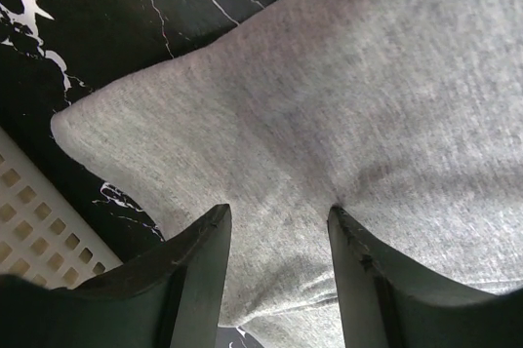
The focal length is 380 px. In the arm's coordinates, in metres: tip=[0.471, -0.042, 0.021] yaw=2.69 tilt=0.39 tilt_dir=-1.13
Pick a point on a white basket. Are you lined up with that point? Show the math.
White basket: at (27, 234)
Going straight down, the gripper lands at: (283, 206)
Gap right in the picture ≈ -0.110 m
Gap up in the picture ≈ -0.023 m
Picture right, in the arm's axes = (cos(yaw), sin(yaw)) = (cos(2.69), sin(2.69)) = (-0.900, 0.436)
Picture up, in the arm's axes = (-sin(yaw), cos(yaw)) = (-0.436, -0.900)
Move = gap right * picture right + gap up * picture up = -0.110 * (-0.900, 0.436) + (-0.023) * (-0.436, -0.900) = (0.109, -0.027) m
Target = tip + move = (0.471, -0.042) + (0.109, -0.027) = (0.580, -0.069) m
Length of the move = sqrt(0.109^2 + (-0.027)^2) = 0.112 m
Lined up (within 0.02 m)? 0.112 >= 0.02, so no
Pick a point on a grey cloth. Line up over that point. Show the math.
Grey cloth: at (412, 92)
Going straight down, the gripper lands at: (283, 206)
Gap right in the picture ≈ 0.039 m
Gap up in the picture ≈ 0.055 m
Picture right, in the arm's axes = (cos(yaw), sin(yaw)) = (cos(2.69), sin(2.69)) = (-0.900, 0.436)
Picture up, in the arm's axes = (-sin(yaw), cos(yaw)) = (-0.436, -0.900)
Move = gap right * picture right + gap up * picture up = 0.039 * (-0.900, 0.436) + 0.055 * (-0.436, -0.900) = (-0.059, -0.032) m
Target = tip + move = (0.471, -0.042) + (-0.059, -0.032) = (0.412, -0.074) m
Length of the move = sqrt((-0.059)^2 + (-0.032)^2) = 0.067 m
Lined up before moving (within 0.02 m)? 0.067 >= 0.02, so no
